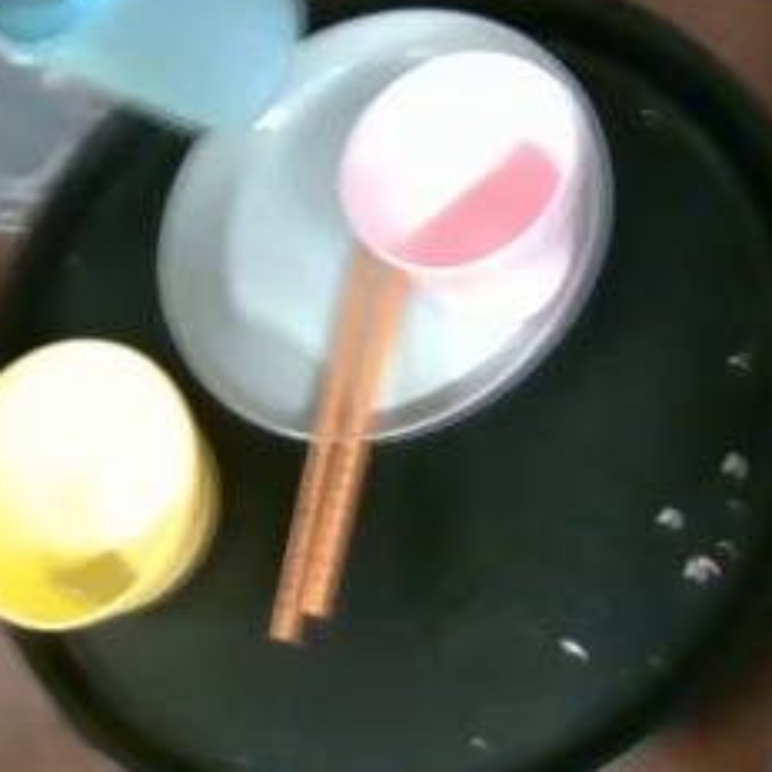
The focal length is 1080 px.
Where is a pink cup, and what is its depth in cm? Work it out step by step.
Location: (470, 141)
Endpoints: (415, 284), (534, 64)
Apparent size = √((534 − 415)² + (284 − 64)²) = 250 px
Real size ≈ 8.1 cm
Distance = focal length × real size ÷ apparent size = 1080 × 8.1 ÷ 250 = 35.0 cm
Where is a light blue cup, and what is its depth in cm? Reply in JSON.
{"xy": [168, 28], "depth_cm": 33.0}
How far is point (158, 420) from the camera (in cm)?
46.7
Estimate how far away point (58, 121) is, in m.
0.523
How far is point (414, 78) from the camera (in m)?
0.362
